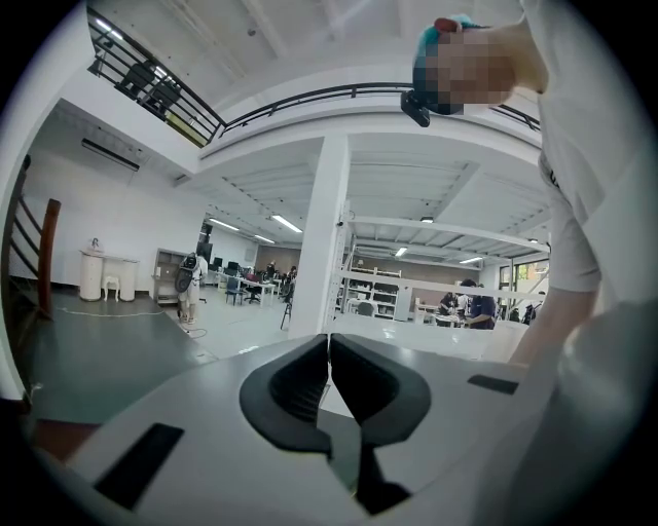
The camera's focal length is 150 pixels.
[request] how far the point at (339, 197) from the point at (231, 276)
(in cm) Just the number.
[reply] 472
[request] Estimate the camera's range to the point at (231, 276). (in cm) Just the number.
[reply] 450
[request] Find the distance between the point at (339, 197) and the camera. (in cm) Just the number.
[reply] 113
[request] I need to know which of the point at (229, 180) and the point at (202, 164) is farther from the camera.
[reply] point at (229, 180)
[request] At what distance from the camera does the point at (464, 235) appear? (in cm) Just the number.
[reply] 101
[request] Distance from camera: which is greater, the point at (219, 288) or the point at (388, 212)?
[reply] point at (219, 288)
